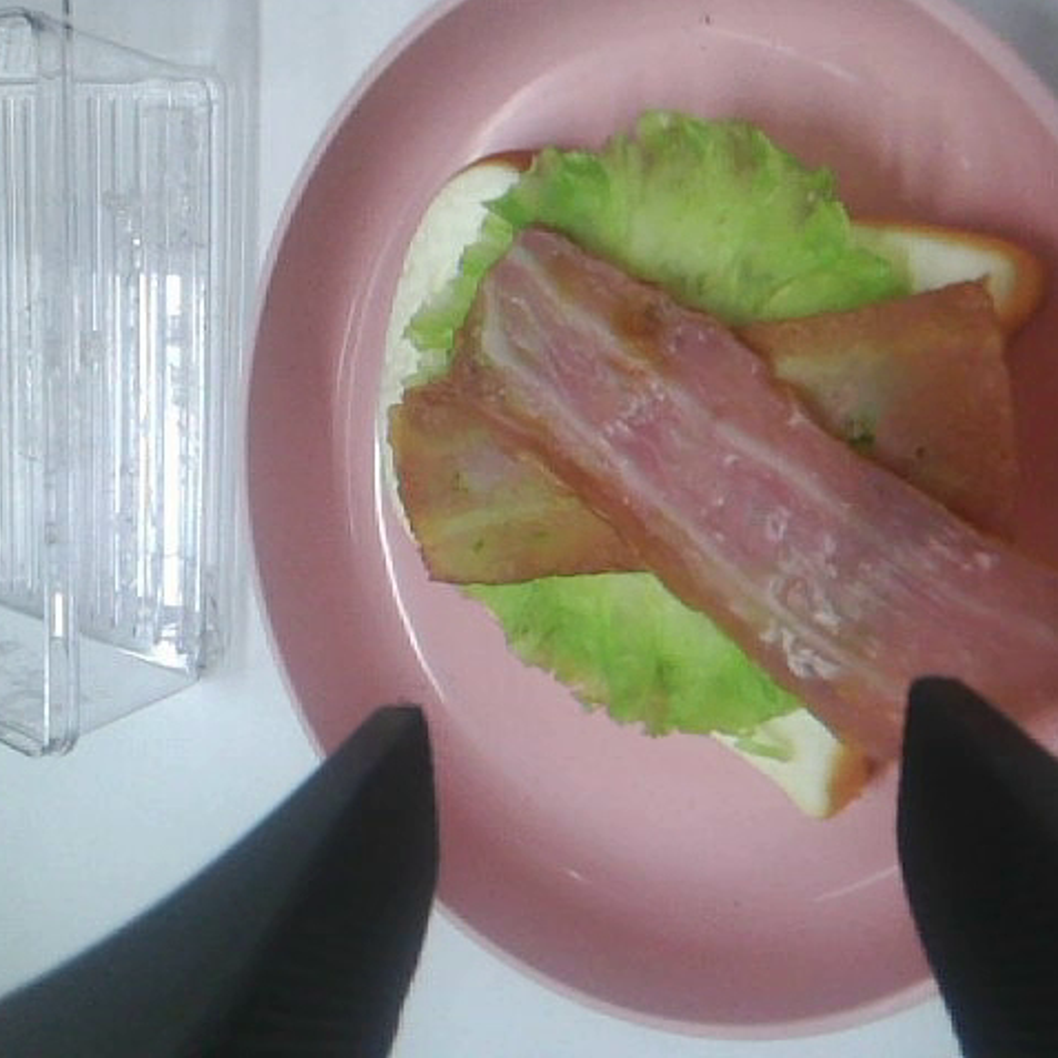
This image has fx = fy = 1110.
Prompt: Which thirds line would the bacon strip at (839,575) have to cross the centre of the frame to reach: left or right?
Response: Left.

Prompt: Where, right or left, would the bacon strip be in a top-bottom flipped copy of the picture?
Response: Right.

